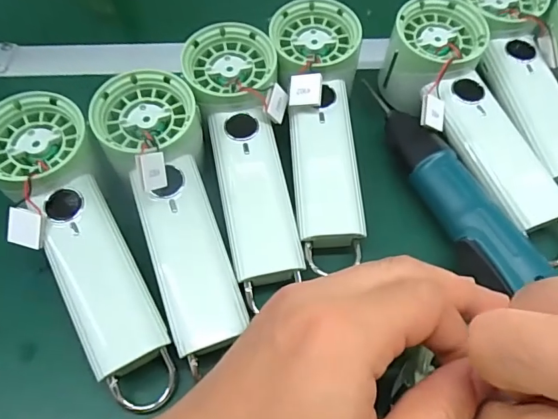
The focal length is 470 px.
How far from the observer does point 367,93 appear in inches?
14.13

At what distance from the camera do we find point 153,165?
0.26 metres

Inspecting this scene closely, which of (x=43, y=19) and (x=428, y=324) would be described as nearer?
(x=428, y=324)

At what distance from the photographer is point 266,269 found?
26.5 centimetres

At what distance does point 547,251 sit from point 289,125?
18.4cm

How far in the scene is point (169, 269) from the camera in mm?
261

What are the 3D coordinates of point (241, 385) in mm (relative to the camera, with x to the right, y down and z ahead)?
(-12, 57, 154)

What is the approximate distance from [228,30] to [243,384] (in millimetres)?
248

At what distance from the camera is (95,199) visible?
27.8cm

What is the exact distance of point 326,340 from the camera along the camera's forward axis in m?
0.14

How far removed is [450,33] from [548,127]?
9.3cm

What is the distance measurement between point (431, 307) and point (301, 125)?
0.17 meters

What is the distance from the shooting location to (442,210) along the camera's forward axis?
28.9 cm

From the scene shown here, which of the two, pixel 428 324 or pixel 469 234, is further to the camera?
pixel 469 234

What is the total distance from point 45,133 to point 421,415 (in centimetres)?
25.6

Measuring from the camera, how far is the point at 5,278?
11.29 inches

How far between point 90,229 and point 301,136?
0.14 m

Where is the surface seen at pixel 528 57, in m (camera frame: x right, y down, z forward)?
(0.177, -0.108, 0.337)

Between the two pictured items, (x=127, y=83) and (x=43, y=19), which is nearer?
(x=127, y=83)

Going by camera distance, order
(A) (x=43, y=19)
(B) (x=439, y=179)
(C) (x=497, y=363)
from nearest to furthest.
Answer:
(C) (x=497, y=363) → (B) (x=439, y=179) → (A) (x=43, y=19)

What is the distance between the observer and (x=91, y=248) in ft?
0.86

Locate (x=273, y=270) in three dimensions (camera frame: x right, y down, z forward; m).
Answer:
(-0.003, 0.034, 0.266)

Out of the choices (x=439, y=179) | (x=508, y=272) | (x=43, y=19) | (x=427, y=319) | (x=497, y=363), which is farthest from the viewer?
(x=43, y=19)
